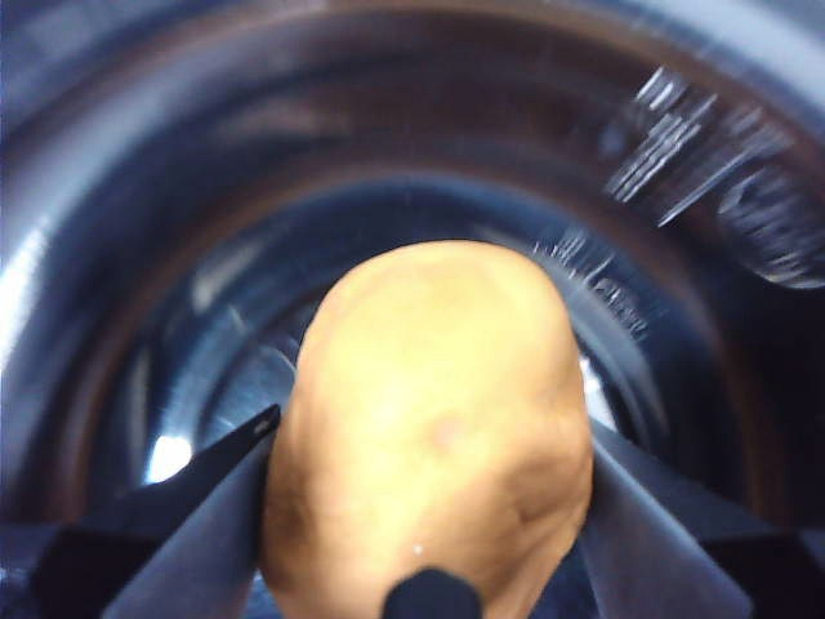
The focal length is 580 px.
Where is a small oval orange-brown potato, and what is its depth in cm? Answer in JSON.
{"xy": [431, 448], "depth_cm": 8.3}
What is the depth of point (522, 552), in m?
0.091
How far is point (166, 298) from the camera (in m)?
0.154
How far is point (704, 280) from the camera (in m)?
0.134
